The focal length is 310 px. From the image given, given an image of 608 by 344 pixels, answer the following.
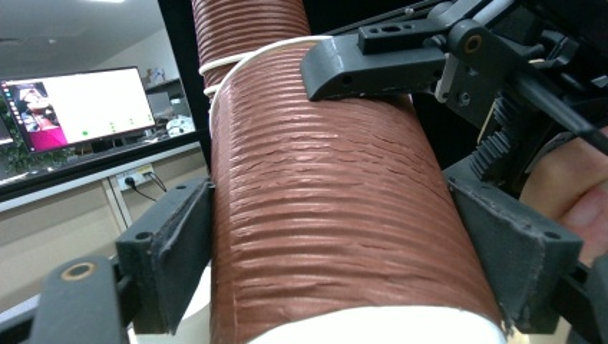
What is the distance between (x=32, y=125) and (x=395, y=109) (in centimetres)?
190.7

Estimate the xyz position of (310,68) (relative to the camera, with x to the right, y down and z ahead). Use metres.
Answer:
(0.002, -0.039, 0.115)

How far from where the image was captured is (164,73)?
529.3cm

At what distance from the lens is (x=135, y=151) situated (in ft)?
3.400

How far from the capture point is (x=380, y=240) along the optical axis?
0.260 feet

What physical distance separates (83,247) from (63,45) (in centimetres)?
405.4

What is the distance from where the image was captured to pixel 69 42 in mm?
4059

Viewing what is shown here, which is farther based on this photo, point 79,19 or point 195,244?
point 79,19

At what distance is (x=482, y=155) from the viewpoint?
13.7 centimetres

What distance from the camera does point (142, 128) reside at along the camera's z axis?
1.837m

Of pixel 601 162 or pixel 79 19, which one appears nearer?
pixel 601 162

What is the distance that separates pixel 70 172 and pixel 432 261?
1.066 meters

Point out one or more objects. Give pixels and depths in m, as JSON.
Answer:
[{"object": "lit monitor", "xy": [76, 108], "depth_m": 1.594}, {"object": "wall socket", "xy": [134, 178], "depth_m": 1.463}]

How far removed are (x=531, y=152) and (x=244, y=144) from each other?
11.0 centimetres

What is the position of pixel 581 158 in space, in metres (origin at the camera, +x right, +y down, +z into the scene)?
(0.095, -0.005, 0.106)

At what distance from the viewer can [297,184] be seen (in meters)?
0.092

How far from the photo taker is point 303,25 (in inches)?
8.33
